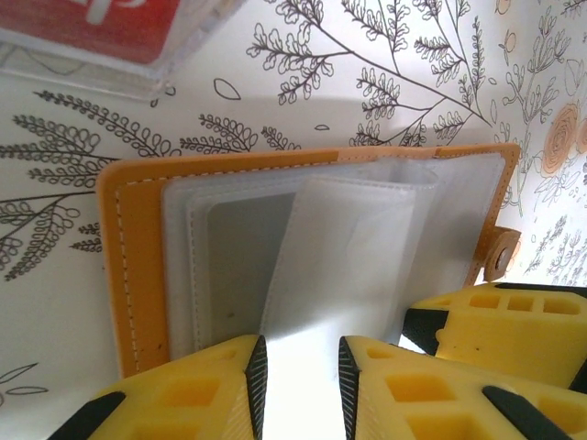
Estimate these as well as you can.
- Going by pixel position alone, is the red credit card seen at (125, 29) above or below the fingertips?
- above
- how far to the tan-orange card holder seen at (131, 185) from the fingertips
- 5.9 cm
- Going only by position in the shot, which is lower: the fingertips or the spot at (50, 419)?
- the spot at (50, 419)
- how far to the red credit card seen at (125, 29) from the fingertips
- 8.0 cm
